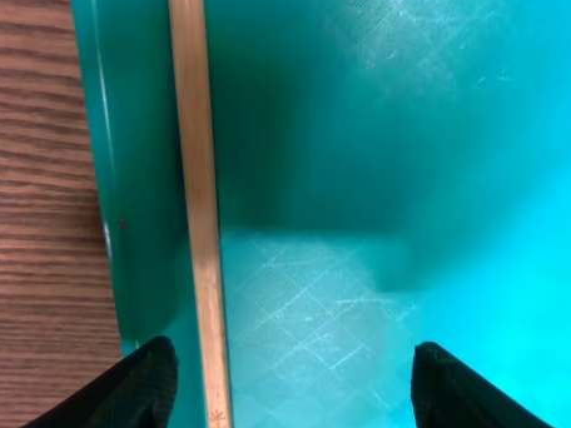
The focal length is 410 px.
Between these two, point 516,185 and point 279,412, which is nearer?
point 516,185

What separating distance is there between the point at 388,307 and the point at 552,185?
0.176ft

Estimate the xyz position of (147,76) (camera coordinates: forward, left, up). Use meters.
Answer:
(0.090, 0.030, 0.030)

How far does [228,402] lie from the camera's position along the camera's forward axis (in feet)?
0.40

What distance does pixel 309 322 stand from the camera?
4.58 inches

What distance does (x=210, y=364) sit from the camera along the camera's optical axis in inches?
4.50

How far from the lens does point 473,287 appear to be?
11.2cm

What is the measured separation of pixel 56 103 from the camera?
0.319 feet

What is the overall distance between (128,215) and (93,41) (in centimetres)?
3.9

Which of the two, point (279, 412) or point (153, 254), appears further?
point (279, 412)

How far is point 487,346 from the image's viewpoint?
120 millimetres

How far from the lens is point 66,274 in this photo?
4.46 inches

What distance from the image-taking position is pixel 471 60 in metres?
0.09

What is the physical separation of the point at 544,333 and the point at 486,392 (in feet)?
0.22

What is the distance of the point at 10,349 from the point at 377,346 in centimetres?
10.9

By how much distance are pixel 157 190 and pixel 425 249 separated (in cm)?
7.1

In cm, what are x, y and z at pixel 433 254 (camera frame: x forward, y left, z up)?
(10.9, -4.0, -1.1)

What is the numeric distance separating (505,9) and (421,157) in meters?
0.04

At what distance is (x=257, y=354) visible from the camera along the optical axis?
4.71 inches

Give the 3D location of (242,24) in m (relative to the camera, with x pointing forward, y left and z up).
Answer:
(0.089, 0.009, 0.042)

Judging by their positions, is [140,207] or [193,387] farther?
[193,387]
